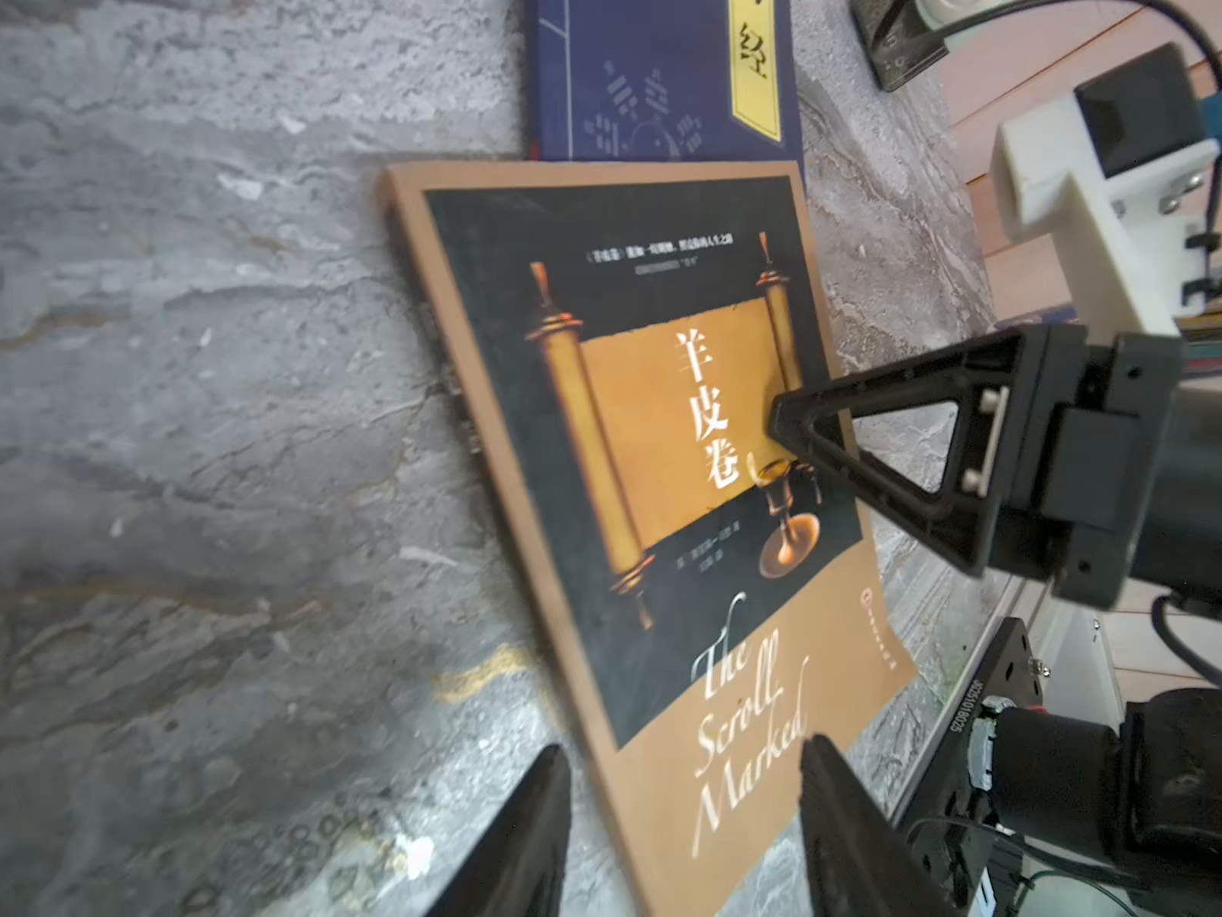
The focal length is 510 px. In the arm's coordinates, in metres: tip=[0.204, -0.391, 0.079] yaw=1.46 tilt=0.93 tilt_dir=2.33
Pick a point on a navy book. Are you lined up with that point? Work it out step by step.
Navy book: pixel (661, 81)
Where the gripper would land, going straight down: (539, 698)
Gap right in the image ≈ 0.025 m
Gap up in the image ≈ 0.188 m
Image right, in the arm's axes = (cos(yaw), sin(yaw)) = (cos(1.46), sin(1.46)) = (0.111, 0.994)
Image up, in the arm's axes = (-sin(yaw), cos(yaw)) = (-0.994, 0.111)
Move = gap right * image right + gap up * image up = 0.025 * (0.111, 0.994) + 0.188 * (-0.994, 0.111) = (-0.184, 0.046) m
New position = tip + move = (0.204, -0.391) + (-0.184, 0.046) = (0.020, -0.345) m
Length of the move = sqrt((-0.184)^2 + 0.046^2) = 0.190 m
Lined up (within 0.02 m)? 0.190 >= 0.02, so no
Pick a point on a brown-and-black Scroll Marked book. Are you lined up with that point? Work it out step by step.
Brown-and-black Scroll Marked book: pixel (625, 288)
Where the gripper would land, going straight down: (539, 698)
Gap right in the image ≈ 0.013 m
Gap up in the image ≈ 0.110 m
Image right, in the arm's axes = (cos(yaw), sin(yaw)) = (cos(1.46), sin(1.46)) = (0.111, 0.994)
Image up, in the arm's axes = (-sin(yaw), cos(yaw)) = (-0.994, 0.111)
Move = gap right * image right + gap up * image up = 0.013 * (0.111, 0.994) + 0.110 * (-0.994, 0.111) = (-0.108, 0.025) m
New position = tip + move = (0.204, -0.391) + (-0.108, 0.025) = (0.096, -0.366) m
Length of the move = sqrt((-0.108)^2 + 0.025^2) = 0.111 m
Lined up (within 0.02 m)? 0.111 >= 0.02, so no
